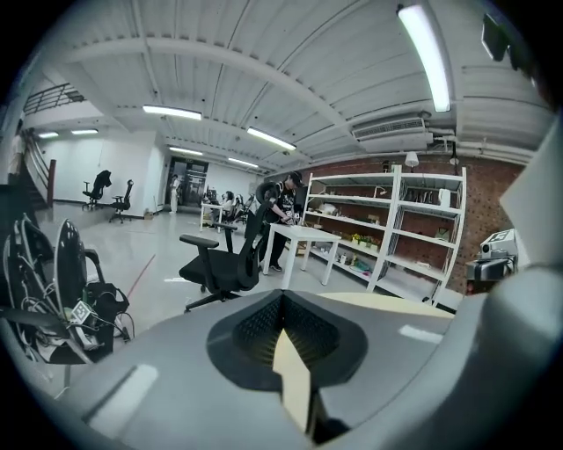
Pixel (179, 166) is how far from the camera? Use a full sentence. The camera sees pixel (179, 166) at a depth of 4.77 meters.
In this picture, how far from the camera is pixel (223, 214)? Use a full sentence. The depth of pixel (223, 214) is 3.74 meters.
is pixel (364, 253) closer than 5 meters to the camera yep
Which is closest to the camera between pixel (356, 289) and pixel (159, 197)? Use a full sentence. Between pixel (356, 289) and pixel (159, 197), the one closer to the camera is pixel (356, 289).
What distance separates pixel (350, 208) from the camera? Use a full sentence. The z-distance from the camera to pixel (350, 208) is 2.78 meters.
